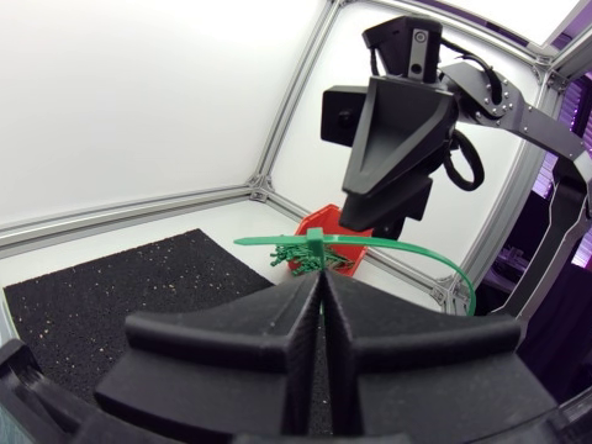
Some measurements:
am i right that the spot at column 369, row 137 is further from camera than the spot at column 149, row 40 No
In three-dimensional space, how far apart are the spot at column 183, row 259 and the spot at column 438, row 418? In inches, please. A rough figure will do. 20 inches
What is the Euclidean distance between the spot at column 408, row 25 and the spot at column 369, row 137? In inches, please. A rough figure will do. 3 inches
I'd like to know which is nearer the camera: the spot at column 408, row 25 or the spot at column 183, row 259. The spot at column 408, row 25
Which is the more faraway one, the spot at column 109, row 80 or the spot at column 358, row 184? The spot at column 109, row 80
Estimate the distance between the camera and the spot at column 438, row 418. In inches, please. A rough figure will do. 1 inch
What's the length of the vector from the spot at column 109, row 80 to the spot at column 358, row 184? In inches, please. A rough figure will do. 19 inches
